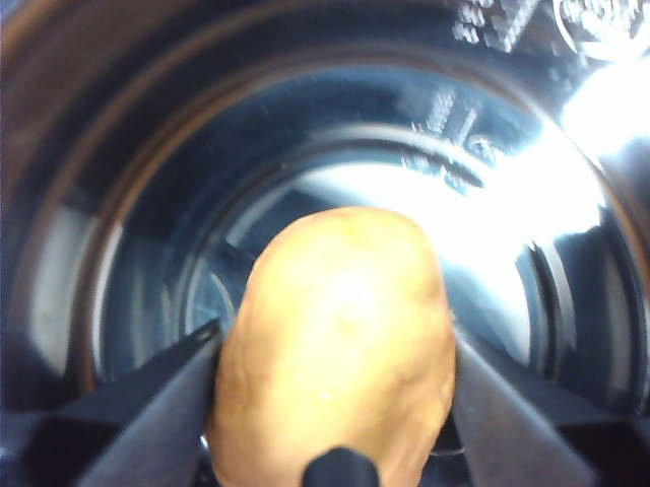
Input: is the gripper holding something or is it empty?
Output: it looks like it's holding something between its fingers.
Input: closest to cam between point 275,302 and point 633,233?
Output: Point 275,302.
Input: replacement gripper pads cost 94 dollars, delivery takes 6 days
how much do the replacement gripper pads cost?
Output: 94 dollars
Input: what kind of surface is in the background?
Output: shiny, reflective metal with circular rings
Input: Point 275,302 from the orange-brown potato at 336,264, distance (cm)?
Output: 1.6 cm.
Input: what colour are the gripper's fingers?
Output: dark grey or black
Input: Point 507,315 or point 401,271: which one is farther away from the camera?
Output: Point 507,315.
Input: Depth estimate for the orange-brown potato at 336,264, please. Measure in cm.
Output: 10.1 cm.
